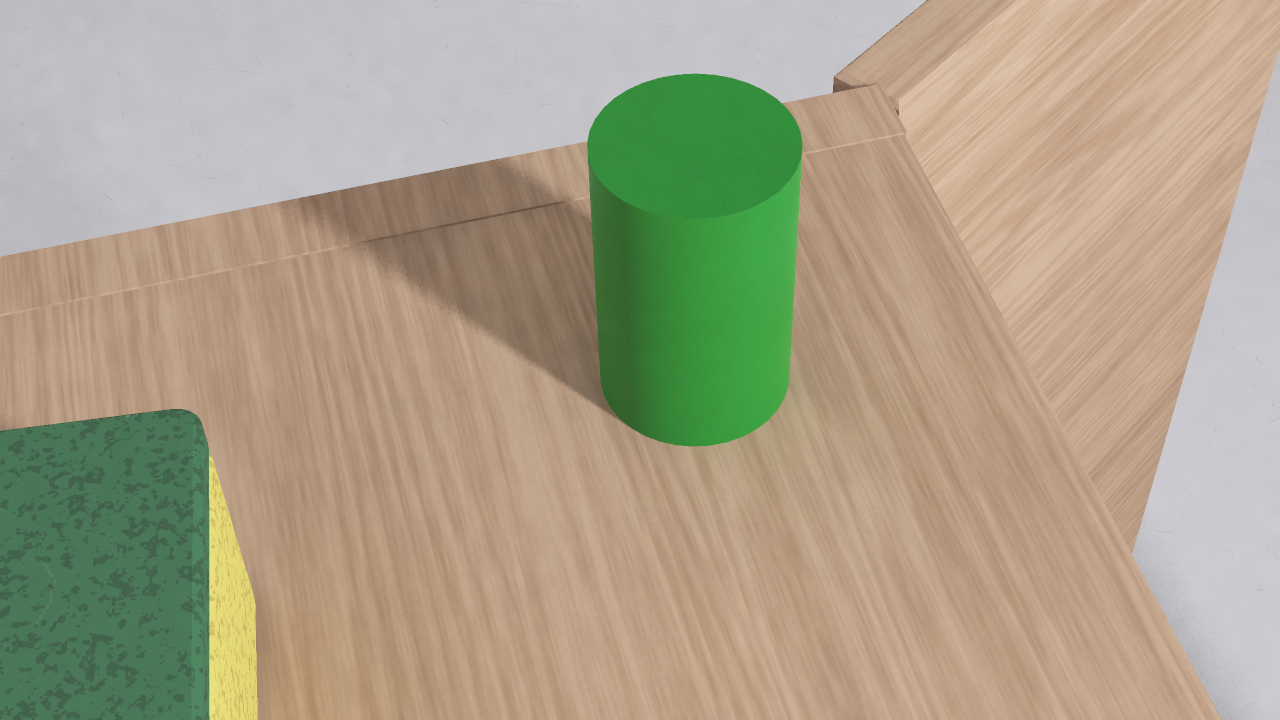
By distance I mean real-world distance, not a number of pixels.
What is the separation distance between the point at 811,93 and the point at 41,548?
199.8 centimetres

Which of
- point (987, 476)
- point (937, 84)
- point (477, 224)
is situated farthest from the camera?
point (937, 84)

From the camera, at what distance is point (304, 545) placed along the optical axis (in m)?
0.267

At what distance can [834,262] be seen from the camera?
0.301 metres

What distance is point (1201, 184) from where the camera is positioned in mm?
491

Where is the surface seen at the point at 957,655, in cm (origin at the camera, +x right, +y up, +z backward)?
(4.2, -3.9, -25.3)

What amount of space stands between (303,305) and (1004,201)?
0.513 feet

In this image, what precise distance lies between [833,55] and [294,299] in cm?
196.7

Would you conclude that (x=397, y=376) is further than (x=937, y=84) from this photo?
No

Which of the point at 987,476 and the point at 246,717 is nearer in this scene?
the point at 246,717

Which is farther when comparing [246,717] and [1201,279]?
[1201,279]

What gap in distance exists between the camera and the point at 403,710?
9.80 inches

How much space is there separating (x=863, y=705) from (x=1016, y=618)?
25 mm

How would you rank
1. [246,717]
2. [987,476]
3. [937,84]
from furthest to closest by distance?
[937,84] > [987,476] > [246,717]

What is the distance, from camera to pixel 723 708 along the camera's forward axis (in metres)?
0.248

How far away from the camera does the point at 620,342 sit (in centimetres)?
26.7

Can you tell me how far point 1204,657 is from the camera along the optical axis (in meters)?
1.666

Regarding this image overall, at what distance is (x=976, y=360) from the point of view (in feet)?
0.942

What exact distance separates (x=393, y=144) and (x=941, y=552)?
1911 millimetres

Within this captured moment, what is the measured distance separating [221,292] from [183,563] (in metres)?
0.091

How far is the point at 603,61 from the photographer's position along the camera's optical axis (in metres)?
2.217

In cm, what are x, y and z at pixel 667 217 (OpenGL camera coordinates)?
(0.4, 1.8, -24.3)

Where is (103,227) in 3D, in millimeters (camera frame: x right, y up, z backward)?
(-576, 142, -2052)
